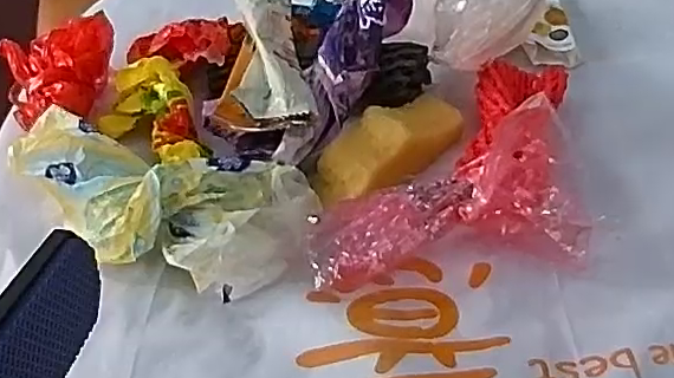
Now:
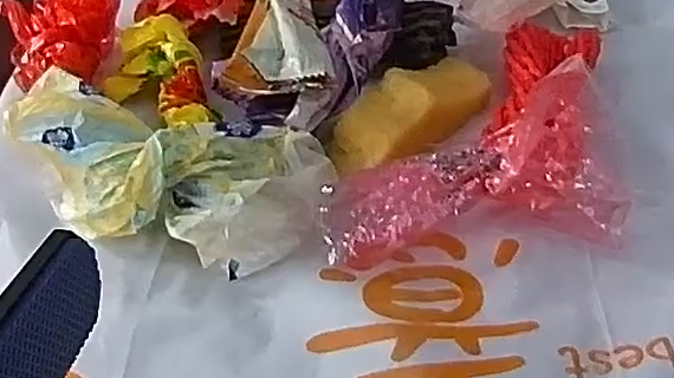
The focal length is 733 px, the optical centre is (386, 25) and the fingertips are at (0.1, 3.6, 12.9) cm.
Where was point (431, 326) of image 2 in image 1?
[410, 342]
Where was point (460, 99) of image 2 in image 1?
[435, 134]
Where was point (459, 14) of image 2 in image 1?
[433, 55]
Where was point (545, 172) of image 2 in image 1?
[514, 200]
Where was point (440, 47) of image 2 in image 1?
[416, 86]
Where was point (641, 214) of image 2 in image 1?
[603, 238]
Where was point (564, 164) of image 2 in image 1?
[532, 193]
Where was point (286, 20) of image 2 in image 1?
[271, 61]
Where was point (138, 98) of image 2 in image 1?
[133, 135]
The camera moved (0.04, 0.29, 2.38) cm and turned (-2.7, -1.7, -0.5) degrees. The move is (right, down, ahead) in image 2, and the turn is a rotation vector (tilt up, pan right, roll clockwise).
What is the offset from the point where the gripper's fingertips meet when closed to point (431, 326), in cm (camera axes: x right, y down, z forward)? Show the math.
Match in image 1: (410, 342)
Lens distortion: too large to triangulate
Depth by eye ≈ 23.6 cm
Right of the camera ≈ 1.5 cm
Down from the camera ≈ 10.3 cm
From the fingertips = (right, down, depth) - fingertips = (1.5, 10.3, 23.6) - (0.1, 3.6, 12.9) = (1.4, 6.7, 10.7) cm
Would closing now pinch that exact spot? no
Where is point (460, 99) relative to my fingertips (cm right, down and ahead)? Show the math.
Match in image 1: (435, 134)
Lens distortion: small
Corrected for the turn = (435, 134) rotated by (2.7, 1.7, 0.5) degrees = (456, 100)
Shift in x = 456 - 460 = -4 px, too small to triangulate
Depth by eye ≈ 33.3 cm
Right of the camera = (x - centre x) × depth / focal length = (460 - 386) × 33.3 / 733 = 3.4 cm
Down from the camera = (y - centre y) × depth / focal length = (99 - 25) × 33.3 / 733 = 3.4 cm
From the fingertips = (right, down, depth) - fingertips = (3.4, 3.4, 33.3) - (0.1, 3.6, 12.9) = (3.3, -0.2, 20.4) cm
Would closing now pinch that exact spot? no
